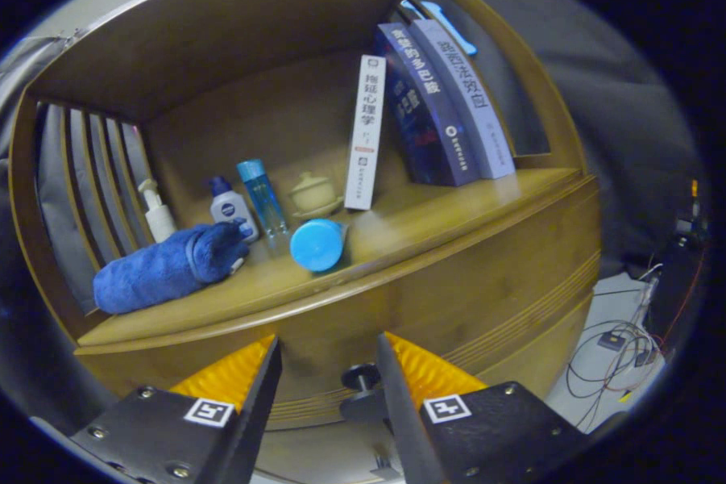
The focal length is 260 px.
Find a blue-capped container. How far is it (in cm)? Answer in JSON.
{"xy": [318, 245], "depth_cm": 14.4}
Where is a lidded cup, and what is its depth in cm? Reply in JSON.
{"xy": [313, 194], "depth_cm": 37.6}
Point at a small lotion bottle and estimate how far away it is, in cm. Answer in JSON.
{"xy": [229, 205], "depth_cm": 40.8}
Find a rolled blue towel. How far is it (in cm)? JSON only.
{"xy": [163, 268], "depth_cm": 19.7}
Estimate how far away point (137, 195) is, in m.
0.363
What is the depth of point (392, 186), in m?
0.461
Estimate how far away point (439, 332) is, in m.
0.148
